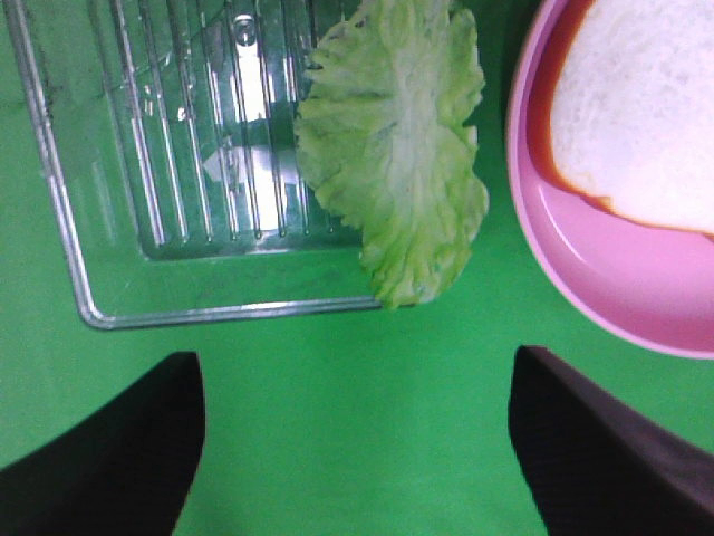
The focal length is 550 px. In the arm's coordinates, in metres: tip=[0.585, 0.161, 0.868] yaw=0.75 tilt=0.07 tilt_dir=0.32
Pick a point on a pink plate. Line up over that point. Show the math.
Pink plate: pixel (640, 281)
Going straight down, the gripper lands at: (331, 202)
Offset right in the image ≈ 0.142 m
Offset up in the image ≈ -0.035 m
Image right, in the arm's axes = (cos(yaw), sin(yaw)) = (cos(0.75), sin(0.75)) = (0.732, 0.682)
Image up, in the arm's axes = (-sin(yaw), cos(yaw)) = (-0.682, 0.732)
Move = offset right × image right + offset up × image up = 0.142 × (0.732, 0.682) + (-0.035) × (-0.682, 0.732) = (0.128, 0.071) m
New position = tip + move = (0.585, 0.161) + (0.128, 0.071) = (0.713, 0.232) m
Length of the move = √(0.128² + 0.071²) = 0.146 m
Lined up before moving (within 0.02 m)? 0.146 ≥ 0.02, so no
